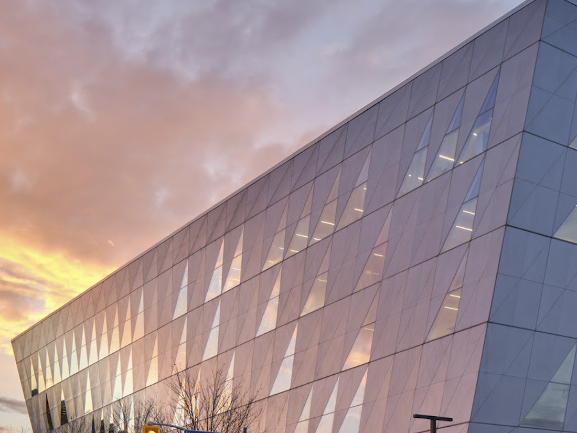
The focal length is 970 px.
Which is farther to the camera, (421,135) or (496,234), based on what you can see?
(421,135)

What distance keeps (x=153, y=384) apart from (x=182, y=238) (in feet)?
38.4

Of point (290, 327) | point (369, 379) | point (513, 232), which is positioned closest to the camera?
point (513, 232)

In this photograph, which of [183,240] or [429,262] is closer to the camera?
[429,262]

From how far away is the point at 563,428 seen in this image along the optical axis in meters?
41.3

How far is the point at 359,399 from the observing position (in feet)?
156

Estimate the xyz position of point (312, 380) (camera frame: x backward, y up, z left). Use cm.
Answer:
(-5298, -896, -137)

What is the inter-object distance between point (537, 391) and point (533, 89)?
1282 cm

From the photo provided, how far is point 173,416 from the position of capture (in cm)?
6739

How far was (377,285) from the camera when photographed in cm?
4848

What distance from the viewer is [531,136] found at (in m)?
40.5

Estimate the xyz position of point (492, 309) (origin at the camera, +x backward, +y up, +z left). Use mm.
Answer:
(-39167, -3822, -8361)

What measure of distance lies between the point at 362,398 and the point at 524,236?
12.4 metres

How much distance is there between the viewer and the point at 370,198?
5160cm

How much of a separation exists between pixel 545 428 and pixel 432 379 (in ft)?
17.1

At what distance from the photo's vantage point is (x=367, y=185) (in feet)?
171

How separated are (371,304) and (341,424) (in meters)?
6.18

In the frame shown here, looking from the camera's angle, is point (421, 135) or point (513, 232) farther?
point (421, 135)

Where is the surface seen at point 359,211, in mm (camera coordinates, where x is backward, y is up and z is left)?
(-52326, 276, -3874)

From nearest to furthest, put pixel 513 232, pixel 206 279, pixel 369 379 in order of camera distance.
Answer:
pixel 513 232 → pixel 369 379 → pixel 206 279

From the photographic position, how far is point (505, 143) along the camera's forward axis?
41.2 meters

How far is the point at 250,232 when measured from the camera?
6600cm

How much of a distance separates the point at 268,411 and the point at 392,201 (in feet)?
53.1
